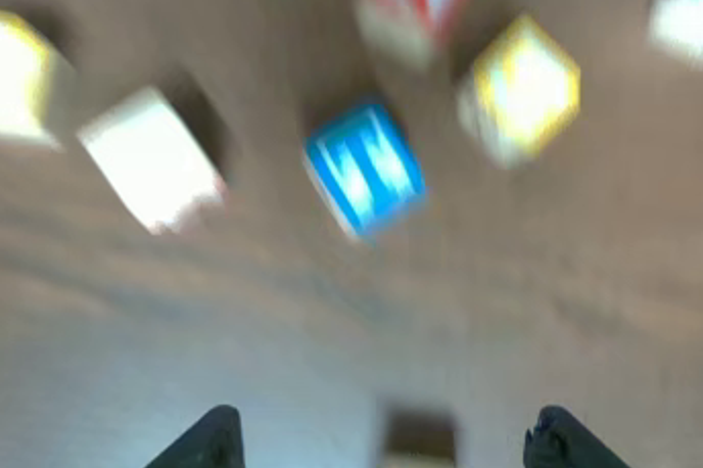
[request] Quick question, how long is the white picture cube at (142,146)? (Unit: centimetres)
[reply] It's 5.0 centimetres long.
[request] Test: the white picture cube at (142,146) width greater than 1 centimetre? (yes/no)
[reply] Yes.
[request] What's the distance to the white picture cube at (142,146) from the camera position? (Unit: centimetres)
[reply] Somewhere near 21.4 centimetres.
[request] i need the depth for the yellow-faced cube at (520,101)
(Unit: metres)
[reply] It's 0.233 metres away.
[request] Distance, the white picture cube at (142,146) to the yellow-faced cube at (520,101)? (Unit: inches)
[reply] Roughly 5.1 inches.
